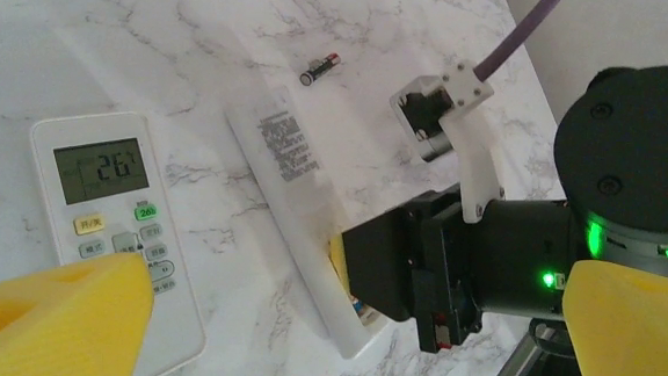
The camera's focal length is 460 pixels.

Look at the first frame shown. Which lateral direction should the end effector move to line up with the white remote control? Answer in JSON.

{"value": "left"}

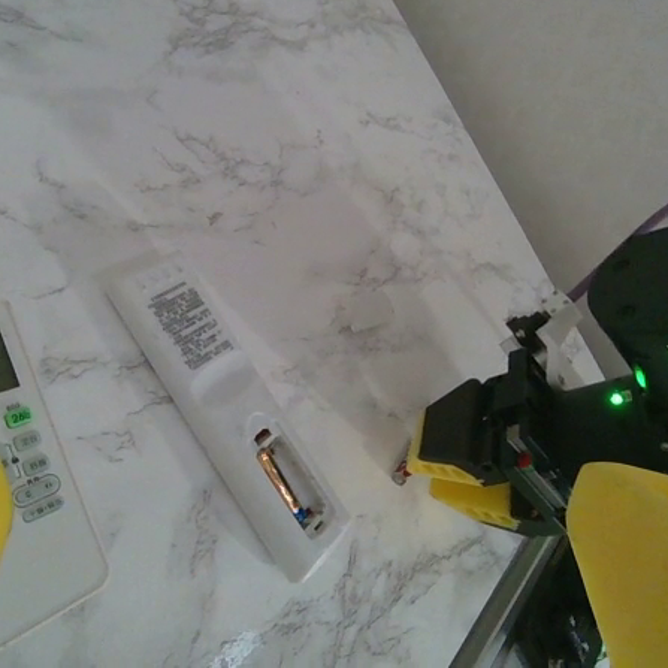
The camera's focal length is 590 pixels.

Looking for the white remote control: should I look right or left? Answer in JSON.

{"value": "left"}

